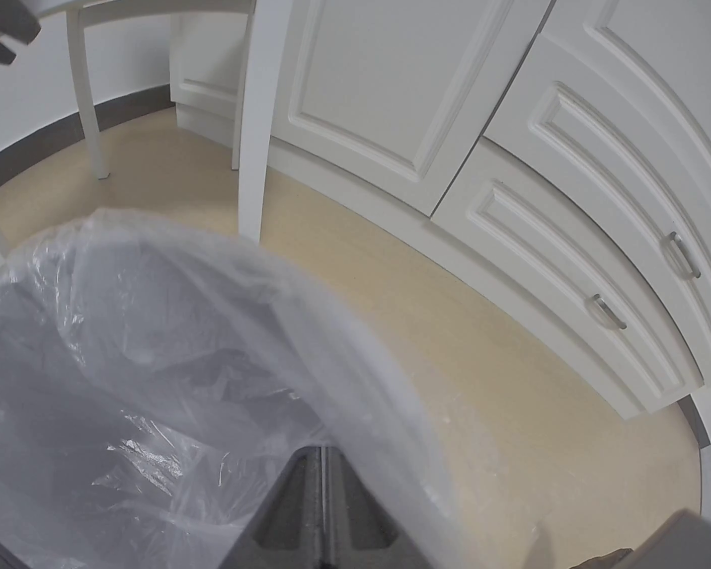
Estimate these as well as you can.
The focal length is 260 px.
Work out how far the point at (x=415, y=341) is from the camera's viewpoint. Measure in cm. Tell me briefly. Roughly 41.4 centimetres.
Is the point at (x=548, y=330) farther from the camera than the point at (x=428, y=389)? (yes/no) Yes
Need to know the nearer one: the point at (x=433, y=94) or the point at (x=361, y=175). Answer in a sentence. The nearer one is the point at (x=433, y=94).
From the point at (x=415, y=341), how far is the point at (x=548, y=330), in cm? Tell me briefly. Just about 34.8 centimetres.
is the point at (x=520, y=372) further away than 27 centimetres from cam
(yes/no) Yes
